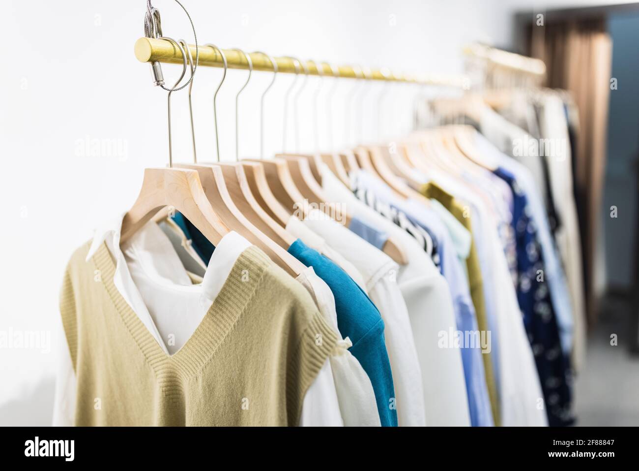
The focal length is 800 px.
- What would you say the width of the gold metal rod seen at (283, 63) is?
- 0.1 feet
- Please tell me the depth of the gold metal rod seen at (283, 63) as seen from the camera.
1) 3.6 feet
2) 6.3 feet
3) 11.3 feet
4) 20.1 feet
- 2
